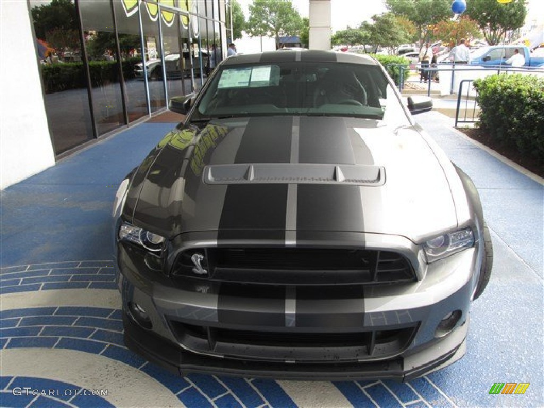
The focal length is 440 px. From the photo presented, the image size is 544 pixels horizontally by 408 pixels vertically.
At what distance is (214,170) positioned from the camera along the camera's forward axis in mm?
2246

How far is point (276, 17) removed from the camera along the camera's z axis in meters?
71.6

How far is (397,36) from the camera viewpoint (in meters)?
30.1

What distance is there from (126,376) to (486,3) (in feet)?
155

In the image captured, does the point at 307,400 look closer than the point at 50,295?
Yes

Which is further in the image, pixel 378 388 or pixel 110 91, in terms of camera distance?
pixel 110 91

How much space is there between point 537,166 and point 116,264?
18.8ft

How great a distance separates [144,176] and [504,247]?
2.94 meters

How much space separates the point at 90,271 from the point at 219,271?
6.34 ft

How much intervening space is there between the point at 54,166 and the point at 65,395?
487cm

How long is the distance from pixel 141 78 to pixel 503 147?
791 centimetres

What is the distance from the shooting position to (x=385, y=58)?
670 inches

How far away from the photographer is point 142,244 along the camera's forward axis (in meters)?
2.04

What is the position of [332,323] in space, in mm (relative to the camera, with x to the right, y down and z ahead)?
(236, 468, 1721)

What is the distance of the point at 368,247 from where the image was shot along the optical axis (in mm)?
1754

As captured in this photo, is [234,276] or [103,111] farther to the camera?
[103,111]

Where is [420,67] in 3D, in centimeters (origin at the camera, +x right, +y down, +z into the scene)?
(439, -403, 1298)

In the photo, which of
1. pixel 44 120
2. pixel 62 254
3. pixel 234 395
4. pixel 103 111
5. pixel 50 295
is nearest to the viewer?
pixel 234 395

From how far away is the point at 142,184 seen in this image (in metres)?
2.34

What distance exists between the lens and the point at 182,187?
2156 millimetres

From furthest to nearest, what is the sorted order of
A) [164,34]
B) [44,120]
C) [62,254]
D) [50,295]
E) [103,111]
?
[164,34] → [103,111] → [44,120] → [62,254] → [50,295]

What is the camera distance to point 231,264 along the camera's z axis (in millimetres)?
1899

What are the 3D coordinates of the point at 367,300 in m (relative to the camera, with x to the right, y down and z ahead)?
(0.38, 0.38, 1.74)
